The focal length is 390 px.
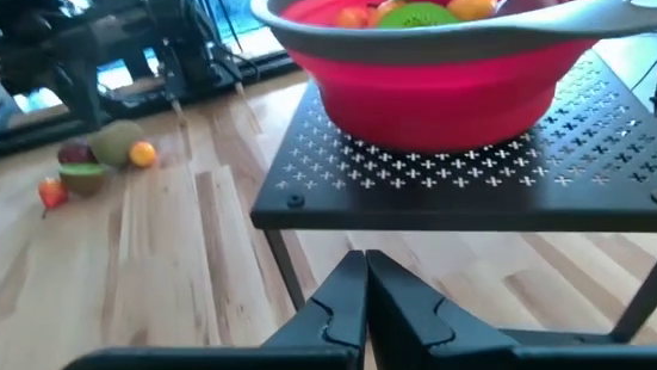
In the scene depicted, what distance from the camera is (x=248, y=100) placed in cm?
63.2

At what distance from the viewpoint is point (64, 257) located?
40.5 centimetres

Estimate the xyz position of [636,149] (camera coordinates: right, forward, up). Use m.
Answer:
(0.158, 0.194, 0.018)

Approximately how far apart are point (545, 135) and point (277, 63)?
0.558 m

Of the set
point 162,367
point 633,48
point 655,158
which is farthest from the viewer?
point 633,48

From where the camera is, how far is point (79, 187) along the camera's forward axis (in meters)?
0.476

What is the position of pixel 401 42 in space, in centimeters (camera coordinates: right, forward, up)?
(2.7, 14.4, 5.3)

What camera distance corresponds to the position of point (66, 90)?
0.342 m

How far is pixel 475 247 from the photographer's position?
1.084ft

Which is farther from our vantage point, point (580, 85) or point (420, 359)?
point (580, 85)

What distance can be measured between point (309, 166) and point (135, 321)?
0.222 metres

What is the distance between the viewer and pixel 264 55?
0.727 metres

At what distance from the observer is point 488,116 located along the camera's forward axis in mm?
184

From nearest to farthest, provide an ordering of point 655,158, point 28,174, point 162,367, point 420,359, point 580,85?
1. point 162,367
2. point 420,359
3. point 655,158
4. point 580,85
5. point 28,174

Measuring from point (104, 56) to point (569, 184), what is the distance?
1.279 ft

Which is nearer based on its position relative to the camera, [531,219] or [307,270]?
[531,219]

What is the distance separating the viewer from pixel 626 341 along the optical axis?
23.6cm

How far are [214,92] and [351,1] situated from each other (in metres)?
0.426

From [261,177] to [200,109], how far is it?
0.803 ft

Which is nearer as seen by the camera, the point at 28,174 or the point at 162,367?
the point at 162,367

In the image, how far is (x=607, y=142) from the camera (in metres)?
0.201

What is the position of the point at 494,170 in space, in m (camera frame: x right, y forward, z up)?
(0.086, 0.199, 0.008)

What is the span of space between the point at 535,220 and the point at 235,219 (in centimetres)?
30.6
